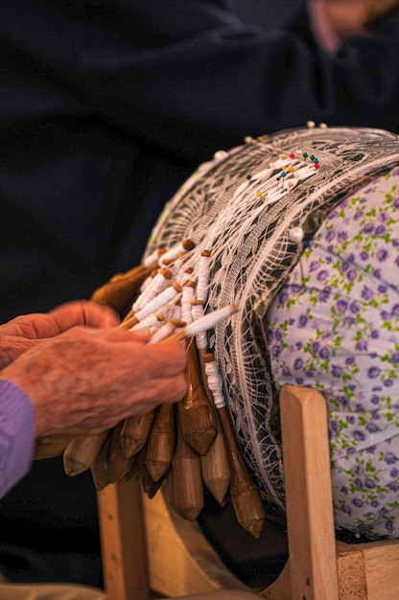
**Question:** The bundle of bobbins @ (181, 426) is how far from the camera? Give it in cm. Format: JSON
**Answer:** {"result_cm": 82.5}

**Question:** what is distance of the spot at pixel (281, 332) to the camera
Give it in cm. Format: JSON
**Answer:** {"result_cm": 77.7}

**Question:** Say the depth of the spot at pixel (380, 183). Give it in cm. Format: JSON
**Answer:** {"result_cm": 77.1}

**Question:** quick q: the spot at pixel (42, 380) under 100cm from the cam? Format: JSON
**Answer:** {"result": true}

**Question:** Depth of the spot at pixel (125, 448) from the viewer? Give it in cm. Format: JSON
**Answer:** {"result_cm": 83.5}

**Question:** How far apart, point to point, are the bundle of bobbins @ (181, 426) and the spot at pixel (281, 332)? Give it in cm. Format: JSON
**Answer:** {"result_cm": 10.6}

